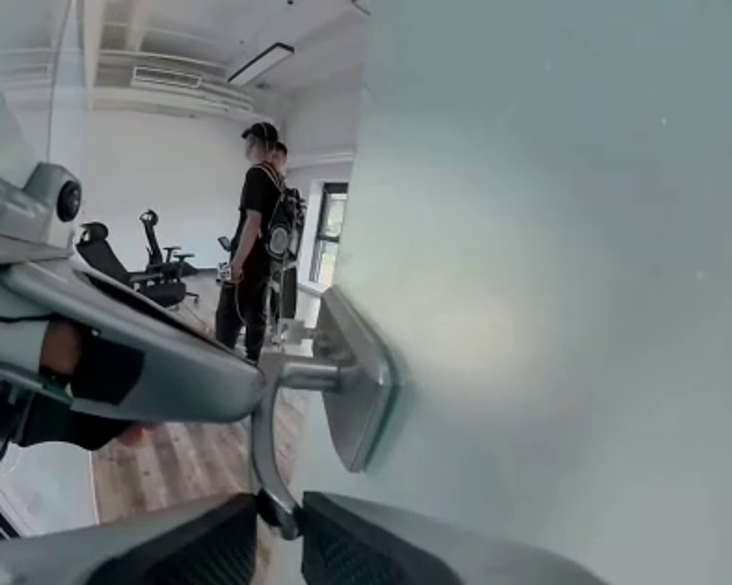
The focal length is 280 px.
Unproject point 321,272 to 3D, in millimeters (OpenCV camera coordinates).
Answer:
(-691, -319, 4477)

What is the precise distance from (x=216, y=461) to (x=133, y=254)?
3.29m

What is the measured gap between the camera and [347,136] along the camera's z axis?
11.907ft

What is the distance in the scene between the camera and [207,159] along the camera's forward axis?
347.5 cm

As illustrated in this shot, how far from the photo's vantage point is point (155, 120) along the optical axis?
2869 millimetres

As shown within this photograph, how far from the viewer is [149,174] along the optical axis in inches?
115.87

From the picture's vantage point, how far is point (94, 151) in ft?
7.74

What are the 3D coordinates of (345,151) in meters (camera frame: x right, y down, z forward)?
(-0.187, -1.734, 3.439)

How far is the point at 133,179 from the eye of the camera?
9.166ft

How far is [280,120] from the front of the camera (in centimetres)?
419.3

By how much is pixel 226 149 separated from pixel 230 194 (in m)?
0.66

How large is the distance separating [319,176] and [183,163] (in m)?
1.94

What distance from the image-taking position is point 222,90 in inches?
133.46

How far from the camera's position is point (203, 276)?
3.66 metres

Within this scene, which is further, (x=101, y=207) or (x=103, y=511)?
(x=101, y=207)

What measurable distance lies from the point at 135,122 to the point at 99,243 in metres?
2.29

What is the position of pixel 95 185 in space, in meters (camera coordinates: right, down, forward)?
(-3.173, -1.553, 2.451)

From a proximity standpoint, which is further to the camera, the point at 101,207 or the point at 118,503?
the point at 101,207

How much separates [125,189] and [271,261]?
298.3 centimetres

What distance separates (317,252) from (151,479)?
393.1cm
